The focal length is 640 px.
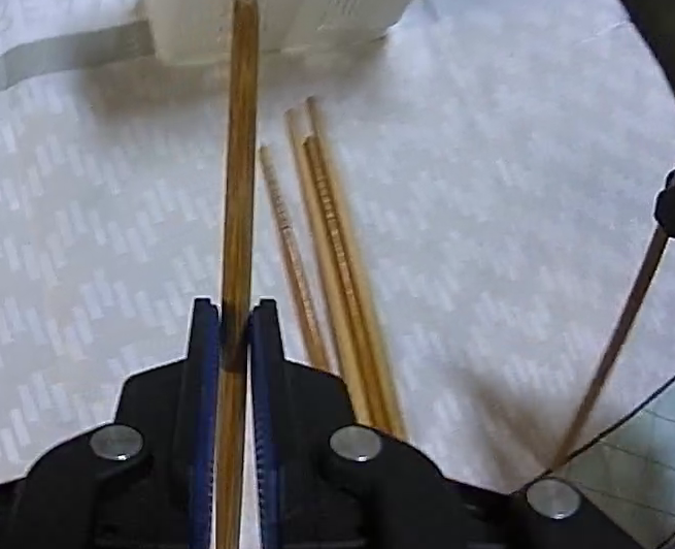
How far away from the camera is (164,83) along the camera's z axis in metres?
0.30

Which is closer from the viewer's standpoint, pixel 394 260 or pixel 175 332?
pixel 175 332

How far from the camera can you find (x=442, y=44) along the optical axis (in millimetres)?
355

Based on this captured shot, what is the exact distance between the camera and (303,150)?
1.011ft

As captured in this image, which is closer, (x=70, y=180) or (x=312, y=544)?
(x=312, y=544)

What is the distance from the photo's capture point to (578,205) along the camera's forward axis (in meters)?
0.35

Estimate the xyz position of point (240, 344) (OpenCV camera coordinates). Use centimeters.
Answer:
(-1.9, 1.4, 12.8)

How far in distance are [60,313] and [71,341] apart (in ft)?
0.04

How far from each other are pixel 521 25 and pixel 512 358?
0.21 metres

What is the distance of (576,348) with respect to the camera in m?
0.33

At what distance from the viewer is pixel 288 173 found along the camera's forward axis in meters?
0.30

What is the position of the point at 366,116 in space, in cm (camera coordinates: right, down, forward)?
(1.6, -8.2, 32.5)

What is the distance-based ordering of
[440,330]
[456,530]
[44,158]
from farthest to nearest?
[440,330], [44,158], [456,530]

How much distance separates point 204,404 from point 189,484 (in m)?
0.02

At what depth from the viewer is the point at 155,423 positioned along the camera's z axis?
88mm

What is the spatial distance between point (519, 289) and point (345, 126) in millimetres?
124

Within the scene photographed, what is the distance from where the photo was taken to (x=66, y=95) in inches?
11.00
